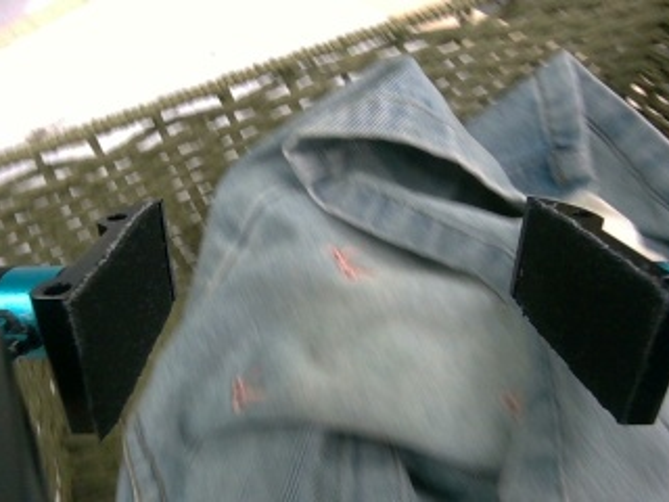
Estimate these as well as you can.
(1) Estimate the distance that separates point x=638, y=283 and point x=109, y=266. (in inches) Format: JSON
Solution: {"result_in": 3.5}
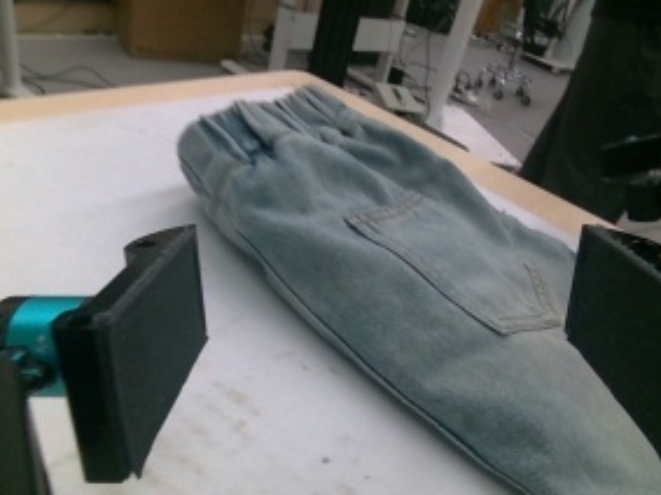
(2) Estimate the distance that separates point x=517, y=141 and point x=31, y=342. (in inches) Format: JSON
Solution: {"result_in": 109.5}
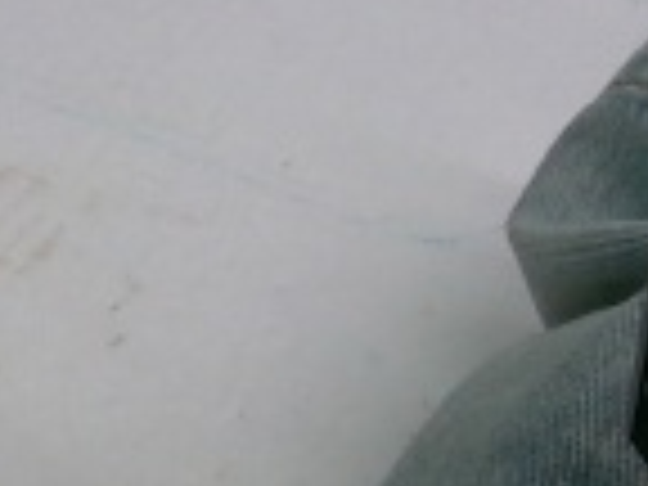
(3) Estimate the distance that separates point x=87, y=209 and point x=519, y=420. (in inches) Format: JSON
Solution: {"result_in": 7.5}
